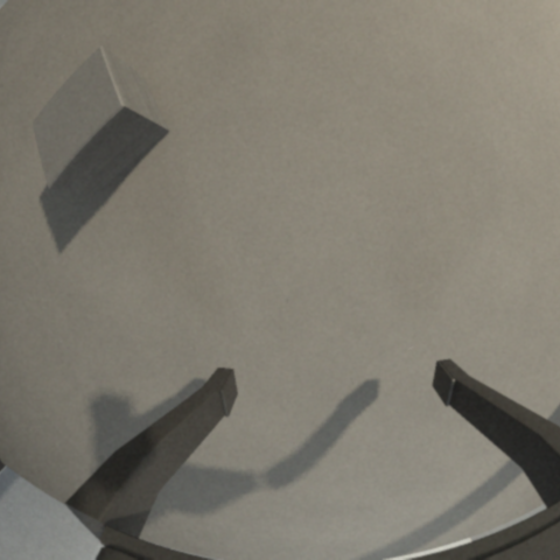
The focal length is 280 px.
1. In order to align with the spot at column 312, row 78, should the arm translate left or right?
Left.
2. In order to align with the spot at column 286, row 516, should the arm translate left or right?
Left.
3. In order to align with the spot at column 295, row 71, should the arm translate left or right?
Left.
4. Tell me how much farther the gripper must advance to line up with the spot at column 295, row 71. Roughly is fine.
~3 centimetres.
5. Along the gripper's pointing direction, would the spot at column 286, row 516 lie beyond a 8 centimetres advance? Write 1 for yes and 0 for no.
0
